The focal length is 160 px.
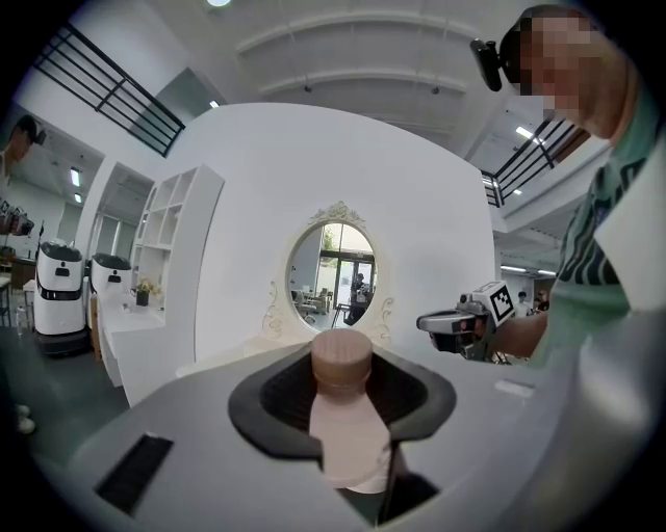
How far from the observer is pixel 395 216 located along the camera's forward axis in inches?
31.57

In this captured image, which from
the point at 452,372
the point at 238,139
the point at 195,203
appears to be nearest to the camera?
the point at 452,372

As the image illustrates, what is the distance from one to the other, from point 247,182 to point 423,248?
4.211 ft

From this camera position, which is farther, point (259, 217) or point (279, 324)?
point (259, 217)

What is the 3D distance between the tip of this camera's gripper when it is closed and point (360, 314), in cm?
70.6

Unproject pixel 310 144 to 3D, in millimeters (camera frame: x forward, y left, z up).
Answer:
(980, 176, 877)

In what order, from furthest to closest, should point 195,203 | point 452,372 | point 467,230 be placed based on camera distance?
point 195,203, point 467,230, point 452,372

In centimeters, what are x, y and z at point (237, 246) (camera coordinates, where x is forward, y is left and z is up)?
(95.0, 64.7, 11.8)

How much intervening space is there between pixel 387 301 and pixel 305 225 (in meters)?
0.589

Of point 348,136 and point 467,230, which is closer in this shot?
point 467,230

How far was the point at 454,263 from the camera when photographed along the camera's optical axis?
71.9cm

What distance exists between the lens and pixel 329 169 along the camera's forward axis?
0.913 meters

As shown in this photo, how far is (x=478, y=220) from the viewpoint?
2.364 feet

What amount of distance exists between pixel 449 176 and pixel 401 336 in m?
1.002

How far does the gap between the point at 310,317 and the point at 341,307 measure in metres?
0.180

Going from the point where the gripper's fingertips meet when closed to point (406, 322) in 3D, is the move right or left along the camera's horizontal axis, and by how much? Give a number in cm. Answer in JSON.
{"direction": "right", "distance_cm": 34.8}

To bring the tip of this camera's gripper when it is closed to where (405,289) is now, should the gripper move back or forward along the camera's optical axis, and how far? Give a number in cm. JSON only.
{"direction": "forward", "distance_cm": 63.3}

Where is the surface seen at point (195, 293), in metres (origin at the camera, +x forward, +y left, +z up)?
(0.952, 1.058, -0.222)

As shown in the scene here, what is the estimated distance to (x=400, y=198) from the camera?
0.813 m

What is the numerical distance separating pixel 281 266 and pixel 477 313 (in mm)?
823

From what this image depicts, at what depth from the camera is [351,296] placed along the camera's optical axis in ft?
2.626

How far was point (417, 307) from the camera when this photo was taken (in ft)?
2.361

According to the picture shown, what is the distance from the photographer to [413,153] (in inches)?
33.32

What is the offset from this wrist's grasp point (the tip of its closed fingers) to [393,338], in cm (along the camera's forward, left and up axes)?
(60.2, -28.6, -31.5)

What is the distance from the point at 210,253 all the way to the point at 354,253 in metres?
1.040

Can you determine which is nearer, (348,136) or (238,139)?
(348,136)

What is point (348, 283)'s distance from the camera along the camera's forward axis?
81.5 cm
